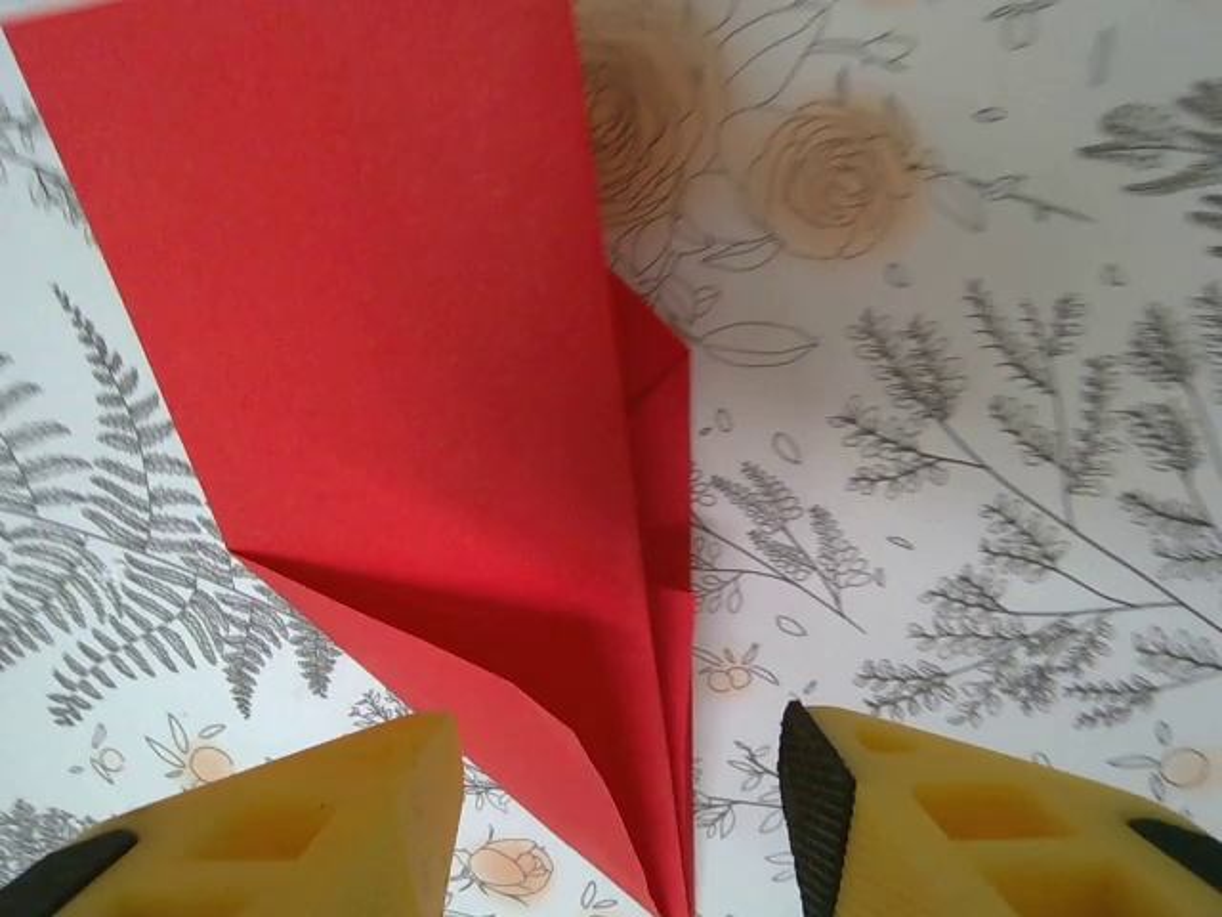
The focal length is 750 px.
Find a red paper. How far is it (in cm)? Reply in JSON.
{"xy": [337, 195], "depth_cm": 12.5}
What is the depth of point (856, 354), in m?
0.138
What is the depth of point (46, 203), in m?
0.143
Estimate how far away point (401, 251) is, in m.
0.127
